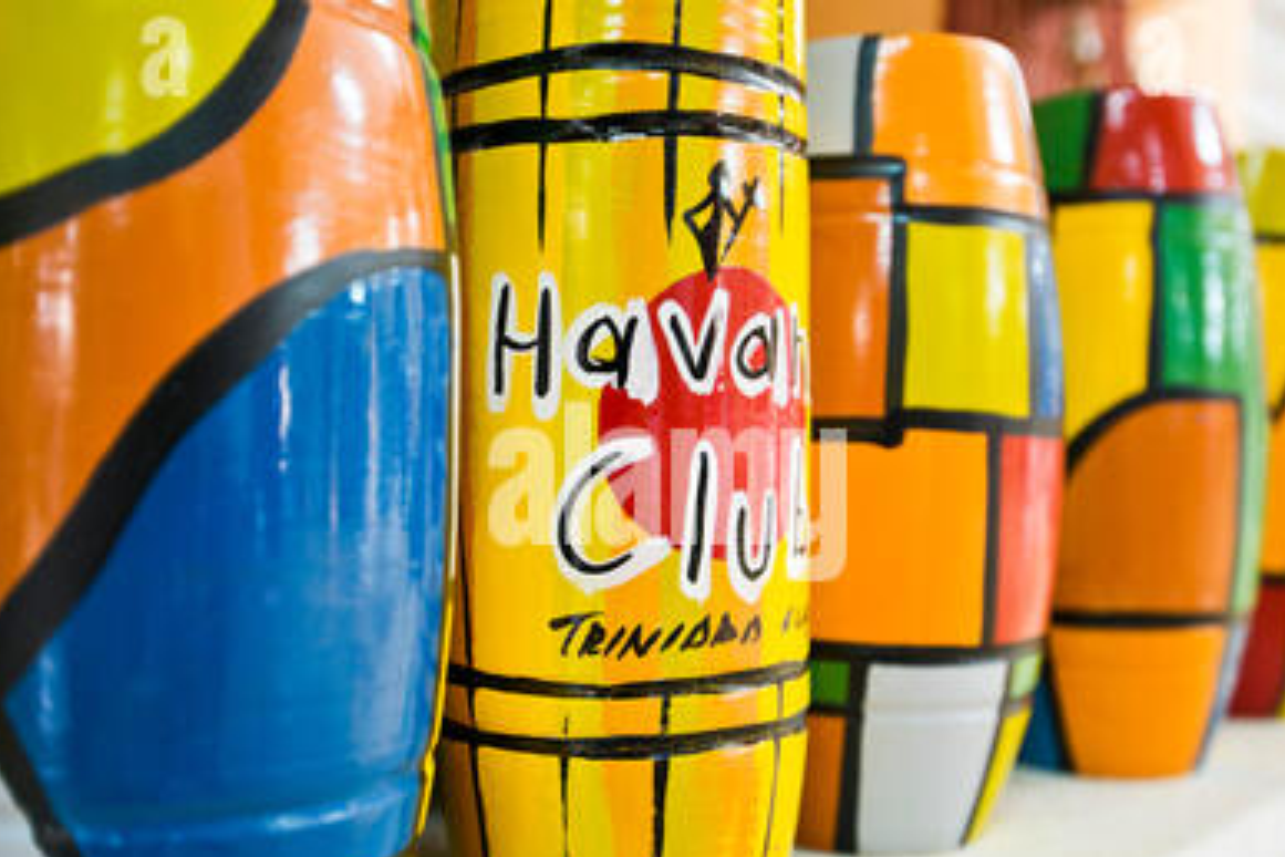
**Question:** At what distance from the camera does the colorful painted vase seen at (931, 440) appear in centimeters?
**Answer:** 65.8 cm.

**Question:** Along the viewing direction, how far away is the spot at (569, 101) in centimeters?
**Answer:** 56.4 cm.

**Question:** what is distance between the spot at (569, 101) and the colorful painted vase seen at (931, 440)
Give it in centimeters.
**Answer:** 16.9 cm.

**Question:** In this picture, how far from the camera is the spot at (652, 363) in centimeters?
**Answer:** 56.0 cm.

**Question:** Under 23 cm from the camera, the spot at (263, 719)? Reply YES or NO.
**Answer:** NO.

